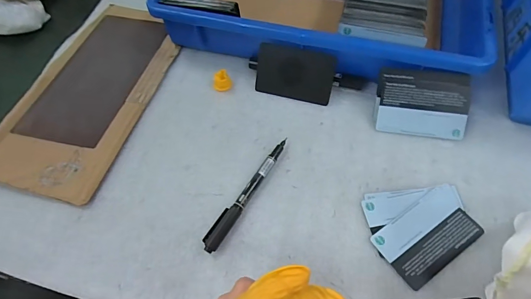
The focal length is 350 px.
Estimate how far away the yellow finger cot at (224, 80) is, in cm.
39.6
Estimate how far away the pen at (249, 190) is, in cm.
32.7
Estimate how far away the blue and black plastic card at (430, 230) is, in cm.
30.1
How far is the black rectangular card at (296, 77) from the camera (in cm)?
37.4
